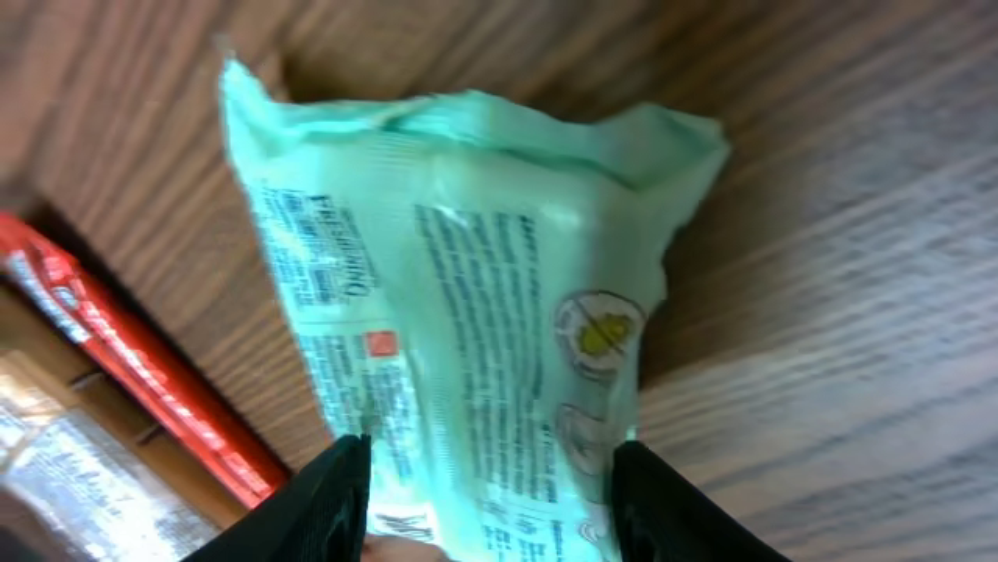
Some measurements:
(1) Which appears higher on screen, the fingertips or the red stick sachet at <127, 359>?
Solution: The red stick sachet at <127, 359>.
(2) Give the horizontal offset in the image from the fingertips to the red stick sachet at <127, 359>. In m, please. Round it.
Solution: Left by 0.11 m.
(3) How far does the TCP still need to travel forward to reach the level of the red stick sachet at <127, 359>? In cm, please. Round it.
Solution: 6 cm.
